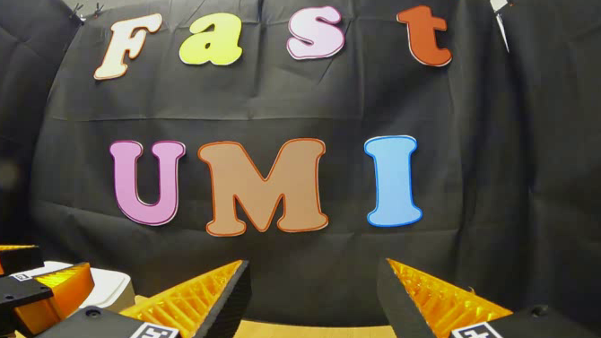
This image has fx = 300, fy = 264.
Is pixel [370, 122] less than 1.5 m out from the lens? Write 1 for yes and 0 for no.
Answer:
1
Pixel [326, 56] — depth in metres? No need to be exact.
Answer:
0.85 m.
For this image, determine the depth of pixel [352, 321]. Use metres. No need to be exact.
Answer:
0.74 m.
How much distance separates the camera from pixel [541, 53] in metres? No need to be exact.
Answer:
0.75 m.
